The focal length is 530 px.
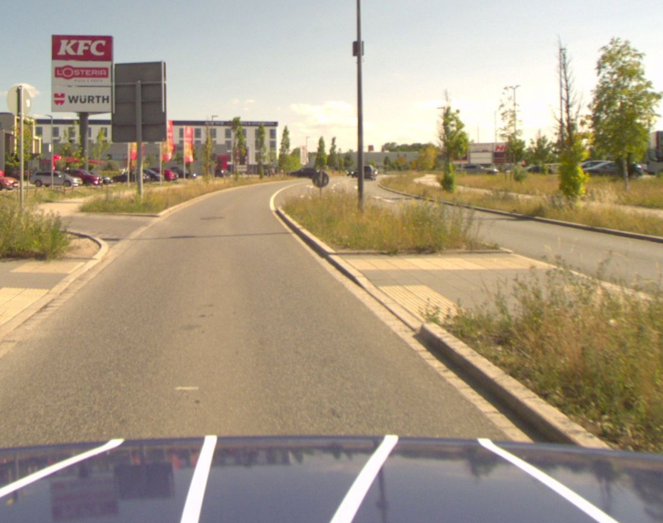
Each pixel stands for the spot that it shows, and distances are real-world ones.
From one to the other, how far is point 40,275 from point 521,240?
10.4m

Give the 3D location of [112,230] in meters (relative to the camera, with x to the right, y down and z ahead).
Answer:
(-5.89, -0.73, 13.43)

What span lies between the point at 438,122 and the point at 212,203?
12.5 meters

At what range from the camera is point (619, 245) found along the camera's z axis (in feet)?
43.6

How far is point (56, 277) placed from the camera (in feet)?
24.5

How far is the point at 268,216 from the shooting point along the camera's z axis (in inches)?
688

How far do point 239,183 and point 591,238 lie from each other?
32.5 m

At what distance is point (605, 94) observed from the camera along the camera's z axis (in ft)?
86.7

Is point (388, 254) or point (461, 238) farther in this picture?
point (461, 238)

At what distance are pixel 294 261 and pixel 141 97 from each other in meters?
15.4

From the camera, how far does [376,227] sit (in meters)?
11.3

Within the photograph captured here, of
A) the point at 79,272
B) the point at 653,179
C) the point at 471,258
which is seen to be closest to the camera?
the point at 79,272

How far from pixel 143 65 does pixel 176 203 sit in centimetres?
633

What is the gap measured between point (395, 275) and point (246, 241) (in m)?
4.61

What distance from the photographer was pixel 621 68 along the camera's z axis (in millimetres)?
26359

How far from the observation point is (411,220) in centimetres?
1046

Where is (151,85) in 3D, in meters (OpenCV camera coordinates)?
(-7.82, -7.50, 21.21)

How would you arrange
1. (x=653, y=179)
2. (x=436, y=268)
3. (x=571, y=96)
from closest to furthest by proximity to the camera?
(x=436, y=268)
(x=571, y=96)
(x=653, y=179)

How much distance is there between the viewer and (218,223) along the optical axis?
15478mm

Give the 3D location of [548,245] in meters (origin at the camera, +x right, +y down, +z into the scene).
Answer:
(4.37, -0.44, 12.79)

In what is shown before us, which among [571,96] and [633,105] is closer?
[571,96]

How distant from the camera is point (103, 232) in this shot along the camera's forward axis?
1295cm

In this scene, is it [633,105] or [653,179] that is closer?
[633,105]
